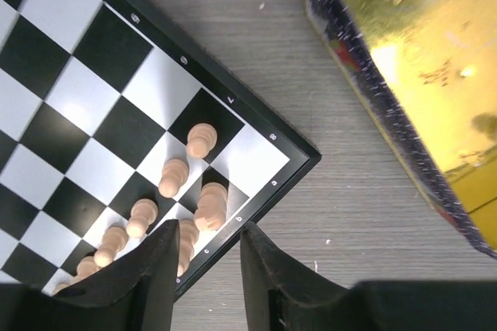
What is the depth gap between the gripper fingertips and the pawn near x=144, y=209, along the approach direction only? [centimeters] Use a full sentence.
The gripper's remaining advance to be level with the pawn near x=144, y=209 is 3.9 cm.
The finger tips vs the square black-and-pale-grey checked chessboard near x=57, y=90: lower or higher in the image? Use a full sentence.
In the image, the finger tips appear lower than the square black-and-pale-grey checked chessboard near x=57, y=90.
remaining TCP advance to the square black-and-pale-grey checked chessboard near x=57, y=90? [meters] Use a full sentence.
The forward distance from the fingertips along the gripper's axis to the square black-and-pale-grey checked chessboard near x=57, y=90 is 0.081 m.
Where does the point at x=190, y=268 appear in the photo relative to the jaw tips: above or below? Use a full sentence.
The point at x=190, y=268 appears below the jaw tips in the photo.
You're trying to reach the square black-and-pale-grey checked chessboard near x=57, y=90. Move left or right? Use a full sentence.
To center on the square black-and-pale-grey checked chessboard near x=57, y=90, the arm must translate left.
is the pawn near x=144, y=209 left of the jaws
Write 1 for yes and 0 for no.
1
